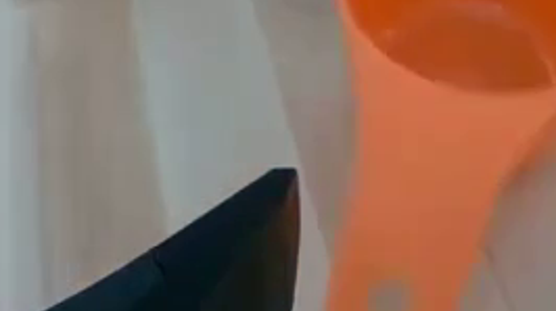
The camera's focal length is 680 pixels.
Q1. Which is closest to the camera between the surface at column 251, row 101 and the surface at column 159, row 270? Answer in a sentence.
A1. In this photo, of the surface at column 251, row 101 and the surface at column 159, row 270, the one closer to the camera is the surface at column 159, row 270.

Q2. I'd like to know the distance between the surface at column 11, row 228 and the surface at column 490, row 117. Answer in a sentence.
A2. Taking depth into account, the surface at column 11, row 228 and the surface at column 490, row 117 are 14.9 centimetres apart.

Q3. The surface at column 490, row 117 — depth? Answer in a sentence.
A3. The surface at column 490, row 117 has a depth from the camera of 16.6 centimetres.

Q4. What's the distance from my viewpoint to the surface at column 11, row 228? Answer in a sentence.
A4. In this image, the depth of the surface at column 11, row 228 is roughly 22.3 centimetres.

